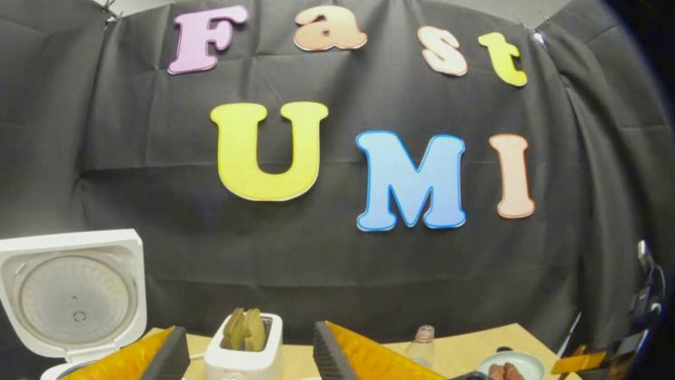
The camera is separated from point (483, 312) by 0.88 m.
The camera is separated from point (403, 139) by 0.88 m.
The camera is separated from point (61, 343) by 0.24 m.
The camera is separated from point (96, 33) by 0.71 m.
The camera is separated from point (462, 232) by 0.88 m.
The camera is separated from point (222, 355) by 0.42 m.
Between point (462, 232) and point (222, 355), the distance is 0.79 m.
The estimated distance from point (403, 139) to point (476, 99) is 0.37 m.
